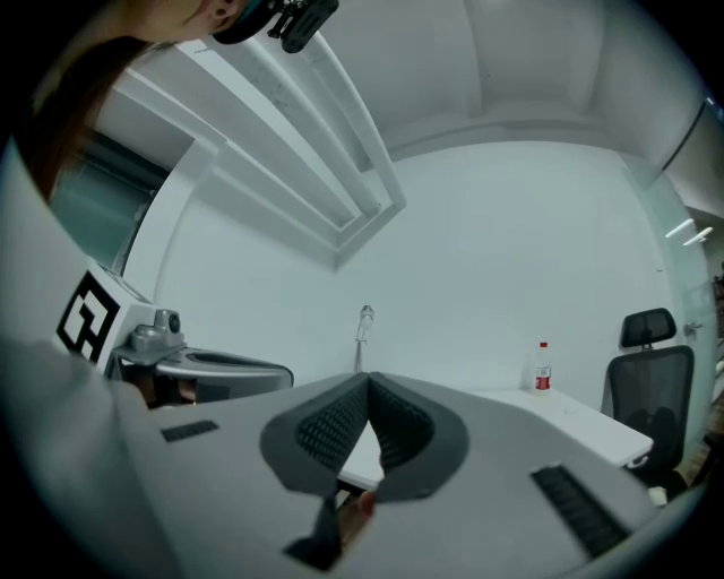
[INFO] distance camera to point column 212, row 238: 53.2 cm
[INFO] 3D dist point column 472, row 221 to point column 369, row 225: 65.6 cm
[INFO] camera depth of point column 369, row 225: 114.9 cm
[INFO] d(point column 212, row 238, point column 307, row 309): 58.4 cm
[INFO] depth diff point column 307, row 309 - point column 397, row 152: -45.2 cm
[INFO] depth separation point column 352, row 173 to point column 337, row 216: 39.3 cm
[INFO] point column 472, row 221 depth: 83.8 cm
